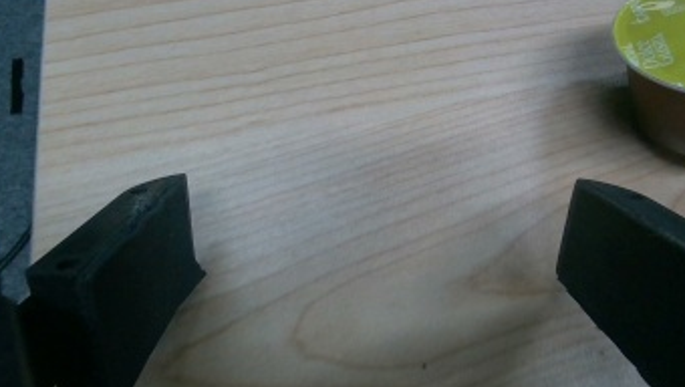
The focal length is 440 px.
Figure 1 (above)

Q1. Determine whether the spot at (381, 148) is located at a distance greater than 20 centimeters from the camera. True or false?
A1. false

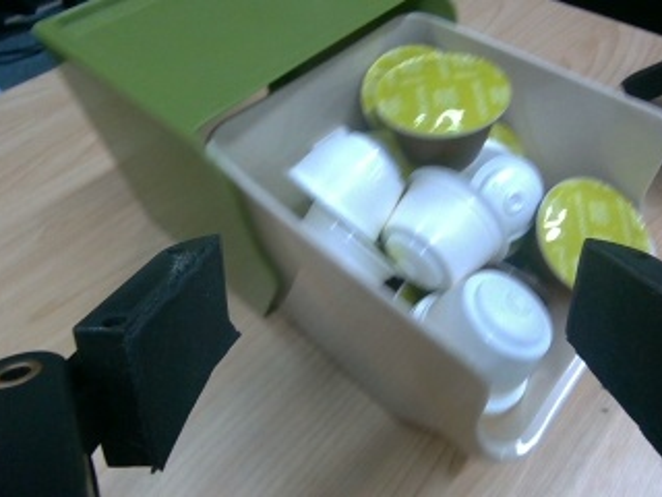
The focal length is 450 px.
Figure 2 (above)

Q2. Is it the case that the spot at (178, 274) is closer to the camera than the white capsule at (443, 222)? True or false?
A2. true

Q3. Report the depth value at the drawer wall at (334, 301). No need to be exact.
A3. around 17 centimeters

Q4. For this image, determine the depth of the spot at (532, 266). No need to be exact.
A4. around 20 centimeters

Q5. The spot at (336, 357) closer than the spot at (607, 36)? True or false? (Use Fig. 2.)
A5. true

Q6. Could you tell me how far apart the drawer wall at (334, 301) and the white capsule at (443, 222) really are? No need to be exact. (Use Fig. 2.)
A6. around 5 centimeters

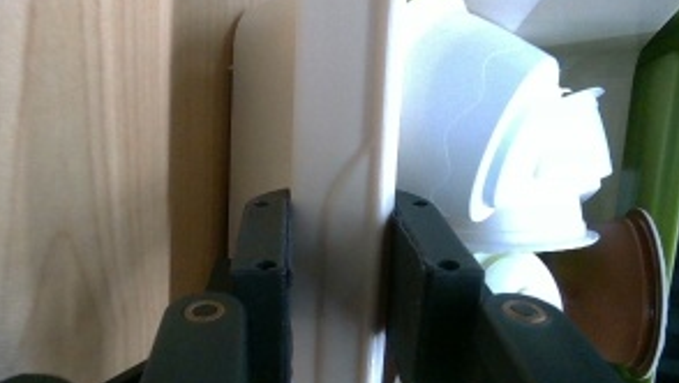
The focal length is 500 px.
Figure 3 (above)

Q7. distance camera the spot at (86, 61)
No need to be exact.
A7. around 9 centimeters

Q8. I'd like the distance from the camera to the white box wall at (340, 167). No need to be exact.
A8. around 9 centimeters

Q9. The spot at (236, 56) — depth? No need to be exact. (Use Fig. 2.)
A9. around 19 centimeters

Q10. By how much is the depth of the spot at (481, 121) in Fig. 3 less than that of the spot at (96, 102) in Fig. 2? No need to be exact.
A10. 11 centimeters

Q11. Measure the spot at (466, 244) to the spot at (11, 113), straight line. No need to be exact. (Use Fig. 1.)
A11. around 95 centimeters

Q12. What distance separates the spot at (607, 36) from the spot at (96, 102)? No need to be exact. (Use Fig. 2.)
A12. around 43 centimeters

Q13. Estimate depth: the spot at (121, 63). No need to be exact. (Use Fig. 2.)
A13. around 19 centimeters

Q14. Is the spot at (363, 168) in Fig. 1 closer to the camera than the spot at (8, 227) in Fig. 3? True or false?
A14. false

